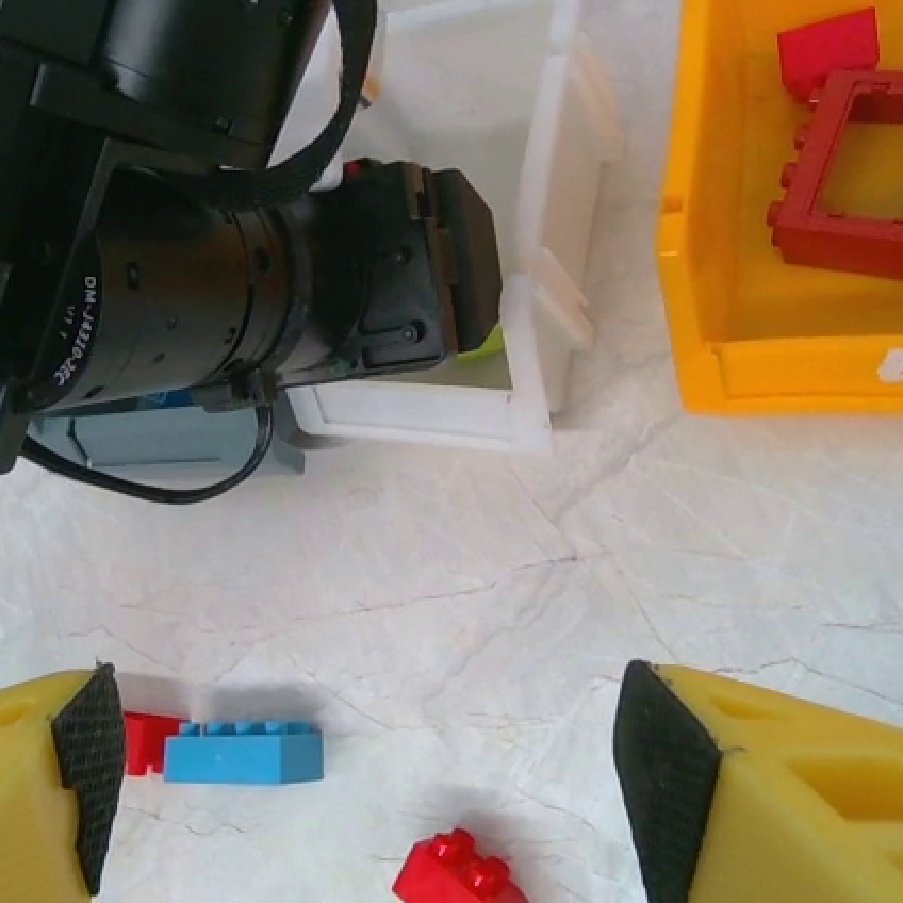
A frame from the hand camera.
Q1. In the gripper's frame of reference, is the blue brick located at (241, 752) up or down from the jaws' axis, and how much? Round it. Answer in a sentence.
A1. You'd move 21 centimetres down.

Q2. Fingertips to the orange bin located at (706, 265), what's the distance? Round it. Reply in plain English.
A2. Distance from the fingertips to the orange bin located at (706, 265): 24 centimetres.

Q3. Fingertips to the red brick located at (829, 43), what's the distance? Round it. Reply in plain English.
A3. Distance from the fingertips to the red brick located at (829, 43): 32 centimetres.

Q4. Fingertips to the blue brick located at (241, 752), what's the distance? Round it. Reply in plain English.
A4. Distance from the fingertips to the blue brick located at (241, 752): 28 centimetres.

